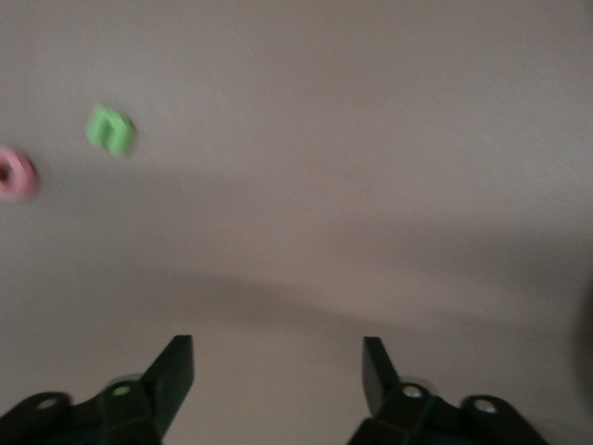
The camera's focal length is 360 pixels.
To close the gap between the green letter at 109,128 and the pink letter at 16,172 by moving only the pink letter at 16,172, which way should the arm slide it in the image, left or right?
Right
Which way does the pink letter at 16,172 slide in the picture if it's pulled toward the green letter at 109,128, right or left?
Right
